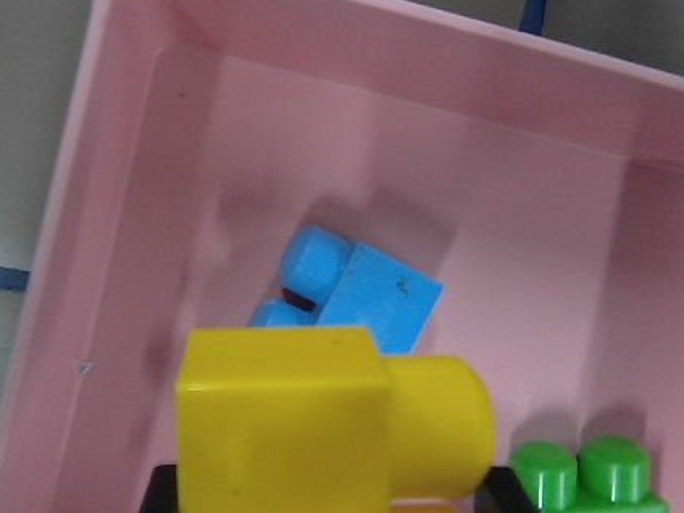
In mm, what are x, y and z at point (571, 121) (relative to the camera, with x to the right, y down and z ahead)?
(87, -52, 292)

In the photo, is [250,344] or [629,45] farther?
[629,45]

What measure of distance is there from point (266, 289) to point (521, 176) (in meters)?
0.119

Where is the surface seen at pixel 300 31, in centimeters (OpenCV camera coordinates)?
(-1.3, -7.3, 24.1)

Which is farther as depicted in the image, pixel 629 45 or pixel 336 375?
pixel 629 45

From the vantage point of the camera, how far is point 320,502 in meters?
0.136

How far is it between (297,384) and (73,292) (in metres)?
0.140

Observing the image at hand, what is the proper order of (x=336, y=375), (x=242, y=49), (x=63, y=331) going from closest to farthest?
(x=336, y=375), (x=63, y=331), (x=242, y=49)

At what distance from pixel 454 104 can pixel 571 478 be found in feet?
0.515

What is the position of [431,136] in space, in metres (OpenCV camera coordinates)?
(0.037, -0.051, 0.316)

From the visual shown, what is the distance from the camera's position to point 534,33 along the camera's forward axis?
0.321 meters

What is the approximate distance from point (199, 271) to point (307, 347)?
6.57 inches

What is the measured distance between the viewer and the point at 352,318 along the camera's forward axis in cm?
28.2

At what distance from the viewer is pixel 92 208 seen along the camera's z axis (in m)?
0.241

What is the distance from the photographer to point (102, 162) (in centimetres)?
23.7

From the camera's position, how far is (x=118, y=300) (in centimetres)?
29.9

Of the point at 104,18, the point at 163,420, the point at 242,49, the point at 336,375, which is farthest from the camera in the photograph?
the point at 163,420

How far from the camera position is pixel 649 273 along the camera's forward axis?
342 millimetres

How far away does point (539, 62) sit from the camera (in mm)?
224

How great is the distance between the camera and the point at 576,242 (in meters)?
0.334

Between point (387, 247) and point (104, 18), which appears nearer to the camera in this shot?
point (104, 18)

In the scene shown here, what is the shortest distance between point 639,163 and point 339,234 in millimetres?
136

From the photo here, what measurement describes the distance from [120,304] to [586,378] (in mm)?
205
